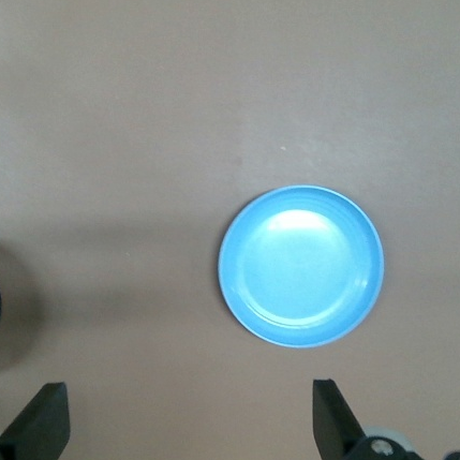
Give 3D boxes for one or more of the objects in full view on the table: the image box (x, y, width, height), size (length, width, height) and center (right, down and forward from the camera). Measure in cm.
blue plate: [219, 186, 165, 161]; [19.4, 19.2, 1.9]; [8.6, 4.5, 51.2] cm

